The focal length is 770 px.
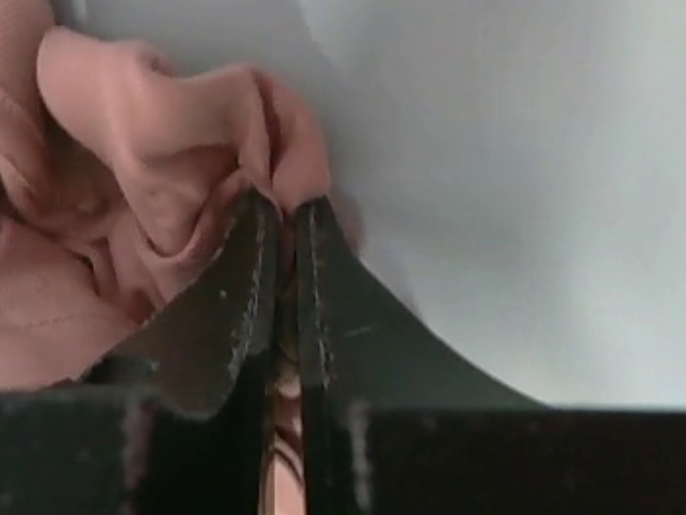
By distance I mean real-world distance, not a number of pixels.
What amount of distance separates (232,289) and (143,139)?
0.045 m

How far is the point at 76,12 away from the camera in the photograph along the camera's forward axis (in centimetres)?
13.8

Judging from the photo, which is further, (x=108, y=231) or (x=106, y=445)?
(x=108, y=231)

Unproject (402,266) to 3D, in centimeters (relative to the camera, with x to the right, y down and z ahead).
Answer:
(1.1, 0.2, 14.7)

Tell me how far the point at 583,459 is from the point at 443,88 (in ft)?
0.319

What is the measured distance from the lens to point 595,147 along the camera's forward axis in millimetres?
122

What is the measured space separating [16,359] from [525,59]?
104 mm

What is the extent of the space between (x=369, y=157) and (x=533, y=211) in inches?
1.16

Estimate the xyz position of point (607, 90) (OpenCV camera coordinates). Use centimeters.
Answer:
(4.0, -2.5, 11.7)

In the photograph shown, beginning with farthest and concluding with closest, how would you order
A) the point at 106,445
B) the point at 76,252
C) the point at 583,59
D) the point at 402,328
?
the point at 76,252, the point at 583,59, the point at 402,328, the point at 106,445

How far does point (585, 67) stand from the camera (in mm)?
116

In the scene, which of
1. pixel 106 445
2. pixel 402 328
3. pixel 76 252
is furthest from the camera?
pixel 76 252

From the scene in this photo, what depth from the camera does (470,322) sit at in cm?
14.7

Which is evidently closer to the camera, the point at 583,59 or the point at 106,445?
the point at 106,445

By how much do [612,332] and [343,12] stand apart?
72mm

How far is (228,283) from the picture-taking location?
0.103 metres

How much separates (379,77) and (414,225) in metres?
0.028

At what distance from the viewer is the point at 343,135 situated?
13.4 centimetres

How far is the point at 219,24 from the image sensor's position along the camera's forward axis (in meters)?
0.130

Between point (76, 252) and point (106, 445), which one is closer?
point (106, 445)

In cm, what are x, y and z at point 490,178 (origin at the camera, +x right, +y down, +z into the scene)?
(2.5, -1.3, 13.0)

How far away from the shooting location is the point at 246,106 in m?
0.130

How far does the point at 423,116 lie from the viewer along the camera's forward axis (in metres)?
0.128
